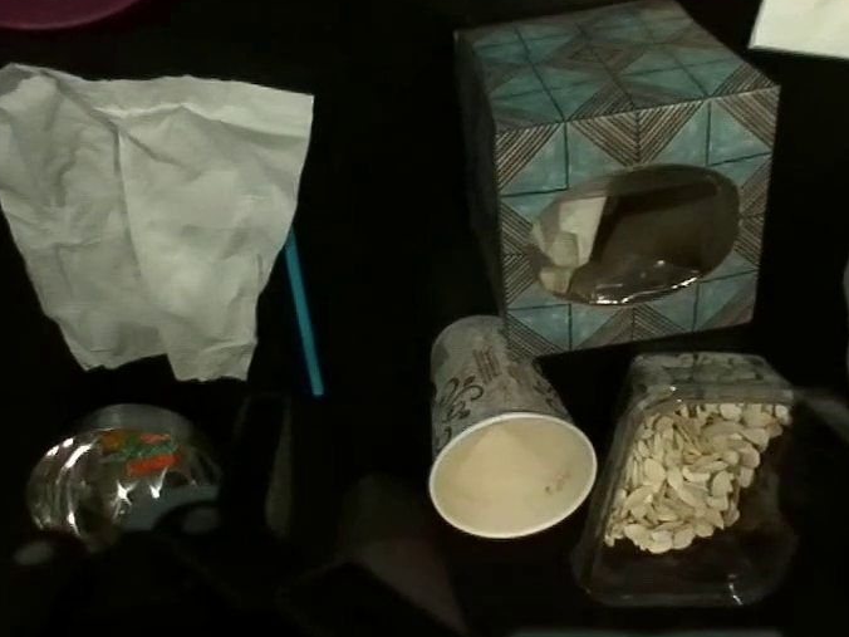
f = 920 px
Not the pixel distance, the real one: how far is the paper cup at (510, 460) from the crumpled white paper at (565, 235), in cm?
14.5 centimetres

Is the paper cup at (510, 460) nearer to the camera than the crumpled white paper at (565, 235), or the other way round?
the crumpled white paper

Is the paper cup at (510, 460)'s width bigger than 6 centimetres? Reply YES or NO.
YES

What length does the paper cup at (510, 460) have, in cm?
11.7 centimetres

